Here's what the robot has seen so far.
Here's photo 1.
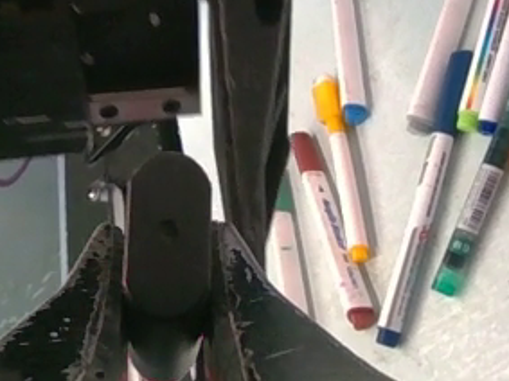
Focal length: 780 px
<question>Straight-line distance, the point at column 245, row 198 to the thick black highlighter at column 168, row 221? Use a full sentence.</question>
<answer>The 3D distance between the point at column 245, row 198 and the thick black highlighter at column 168, row 221 comes to 72 mm.</answer>
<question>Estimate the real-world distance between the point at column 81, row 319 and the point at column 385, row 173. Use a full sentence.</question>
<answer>The straight-line distance between the point at column 81, row 319 and the point at column 385, row 173 is 316 mm.</answer>
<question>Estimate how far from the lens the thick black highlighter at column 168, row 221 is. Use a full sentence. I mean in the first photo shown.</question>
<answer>Along the camera's viewing axis, the thick black highlighter at column 168, row 221 is 116 mm out.</answer>
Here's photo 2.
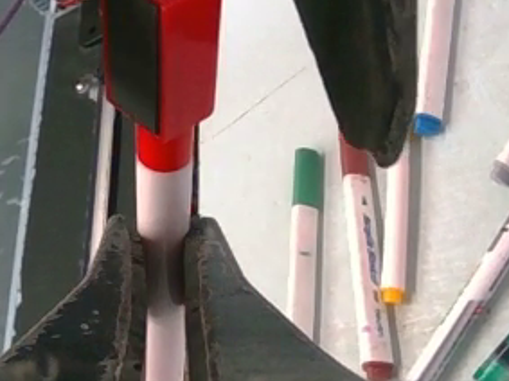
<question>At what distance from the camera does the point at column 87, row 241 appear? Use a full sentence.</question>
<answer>The camera depth at the point at column 87, row 241 is 462 mm.</answer>
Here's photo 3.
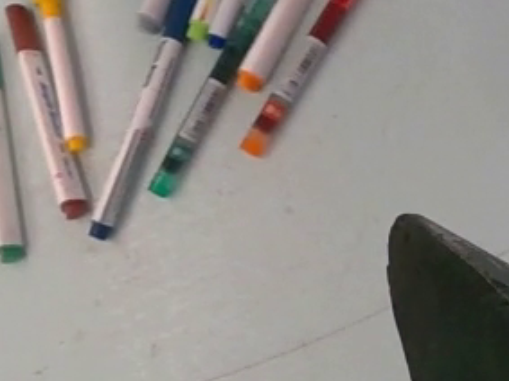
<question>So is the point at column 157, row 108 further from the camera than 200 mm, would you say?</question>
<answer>yep</answer>
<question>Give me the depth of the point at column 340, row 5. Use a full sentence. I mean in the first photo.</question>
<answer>Relative to the camera, the point at column 340, row 5 sits at a depth of 449 mm.</answer>
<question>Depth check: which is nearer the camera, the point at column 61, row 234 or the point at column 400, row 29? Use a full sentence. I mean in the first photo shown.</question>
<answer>Looking at the point at column 61, row 234 and the point at column 400, row 29, the camera sits closer to the point at column 400, row 29.</answer>
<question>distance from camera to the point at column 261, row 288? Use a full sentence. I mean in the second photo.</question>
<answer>The depth of the point at column 261, row 288 is 385 mm.</answer>
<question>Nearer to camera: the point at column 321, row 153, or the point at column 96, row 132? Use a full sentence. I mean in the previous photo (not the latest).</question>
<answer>Of the two, the point at column 321, row 153 and the point at column 96, row 132, the one nearest the camera is the point at column 321, row 153.</answer>
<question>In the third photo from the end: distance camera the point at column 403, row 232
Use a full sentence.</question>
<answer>The point at column 403, row 232 appears at a camera distance of 375 mm.</answer>
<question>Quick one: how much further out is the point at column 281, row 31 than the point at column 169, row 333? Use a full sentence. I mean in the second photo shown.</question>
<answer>The camera's distance to the point at column 281, row 31 is greater than its distance to the point at column 169, row 333 by 305 mm.</answer>
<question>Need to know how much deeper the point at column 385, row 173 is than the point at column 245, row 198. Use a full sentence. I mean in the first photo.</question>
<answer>The point at column 385, row 173 is farther from the camera than the point at column 245, row 198 by 210 mm.</answer>
